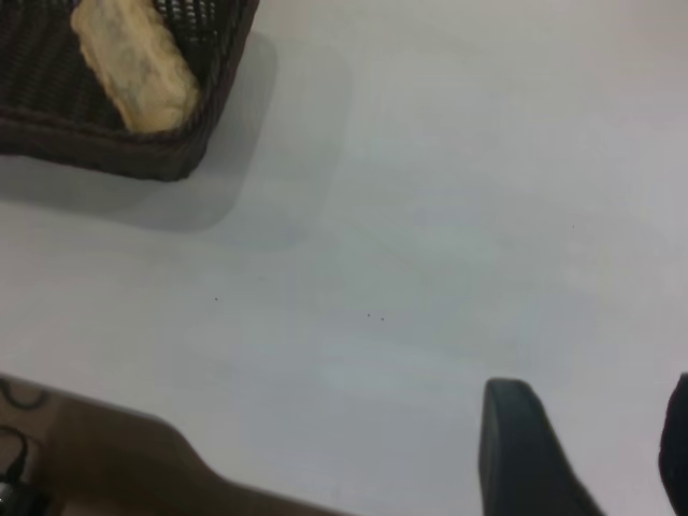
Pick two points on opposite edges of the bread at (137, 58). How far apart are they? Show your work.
Physical span ≈ 6.4 cm
Edges: (98, 82), (173, 38)
Apparent span = √((173 − 98)² + (82 − 38)²) = 87 px
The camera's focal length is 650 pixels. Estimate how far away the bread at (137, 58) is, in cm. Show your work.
Distance from the camera = focal length × physical span / apparent span = 650 × 6.4 / 87 = 47.8 cm
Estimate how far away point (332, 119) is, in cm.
52.1
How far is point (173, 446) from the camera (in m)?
0.407
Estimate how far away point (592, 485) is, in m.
0.409
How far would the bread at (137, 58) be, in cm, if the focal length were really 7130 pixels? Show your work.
Distance from the camera = focal length × physical span / apparent span = 7130 × 6.4 / 87 = 524.5 cm
